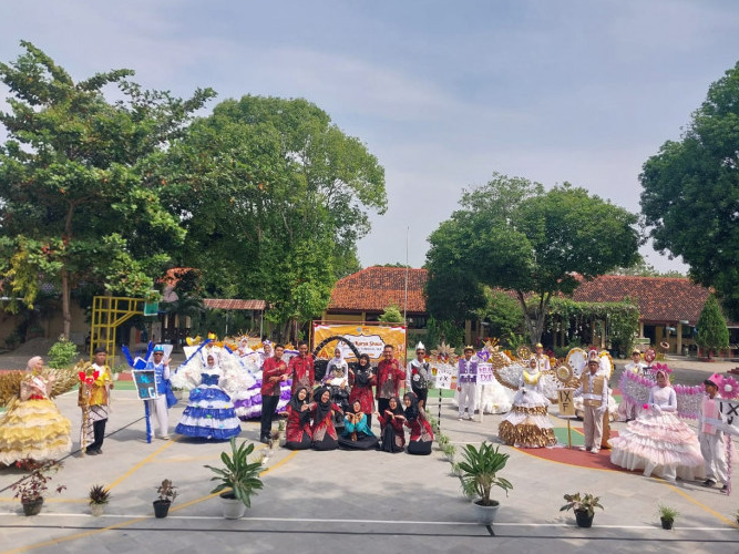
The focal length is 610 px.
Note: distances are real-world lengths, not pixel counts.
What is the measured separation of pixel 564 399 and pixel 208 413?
825cm

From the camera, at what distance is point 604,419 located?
13.2 m

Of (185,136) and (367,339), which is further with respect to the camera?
(185,136)

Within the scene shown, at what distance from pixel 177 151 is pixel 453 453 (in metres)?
22.5

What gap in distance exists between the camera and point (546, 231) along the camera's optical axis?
113ft

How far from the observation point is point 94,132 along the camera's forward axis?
27181 millimetres

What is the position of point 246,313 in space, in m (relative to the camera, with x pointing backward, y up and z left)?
(-45.92, -2.73, 9.31)

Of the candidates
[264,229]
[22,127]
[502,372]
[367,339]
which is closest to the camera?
[502,372]

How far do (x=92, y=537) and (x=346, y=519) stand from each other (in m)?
3.27

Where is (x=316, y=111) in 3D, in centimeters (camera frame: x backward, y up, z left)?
(-3819, 1044, 335)

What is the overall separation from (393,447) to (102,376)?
19.7 feet

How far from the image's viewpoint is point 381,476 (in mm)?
10733

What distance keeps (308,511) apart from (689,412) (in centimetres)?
774

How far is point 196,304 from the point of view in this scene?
3900cm

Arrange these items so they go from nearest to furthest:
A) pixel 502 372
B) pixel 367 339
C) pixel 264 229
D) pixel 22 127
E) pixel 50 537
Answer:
pixel 50 537, pixel 502 372, pixel 367 339, pixel 22 127, pixel 264 229

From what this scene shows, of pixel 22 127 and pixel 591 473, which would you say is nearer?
pixel 591 473

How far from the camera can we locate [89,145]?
27074 millimetres

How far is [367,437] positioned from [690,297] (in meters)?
43.8

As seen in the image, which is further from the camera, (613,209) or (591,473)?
(613,209)

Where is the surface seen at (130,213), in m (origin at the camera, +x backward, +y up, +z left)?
(-26.04, 2.73, 10.26)

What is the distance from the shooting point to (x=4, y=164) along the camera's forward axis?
995 inches

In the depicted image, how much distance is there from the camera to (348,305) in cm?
4530

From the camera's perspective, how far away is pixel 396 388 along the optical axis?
14089 millimetres
